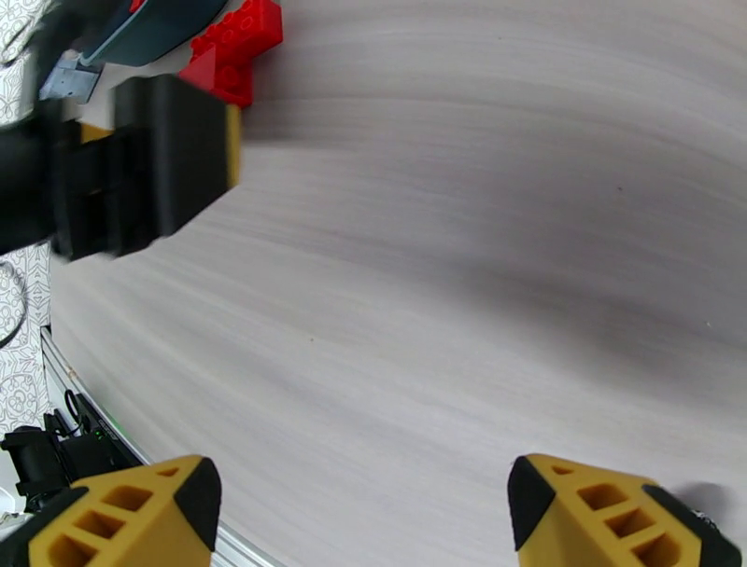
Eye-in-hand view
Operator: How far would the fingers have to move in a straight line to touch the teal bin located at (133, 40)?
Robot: 306 millimeters
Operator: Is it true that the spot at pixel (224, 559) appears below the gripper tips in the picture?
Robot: yes
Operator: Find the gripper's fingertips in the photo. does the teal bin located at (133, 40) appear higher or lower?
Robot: higher
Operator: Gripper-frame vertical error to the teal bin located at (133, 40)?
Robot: 154 millimeters up
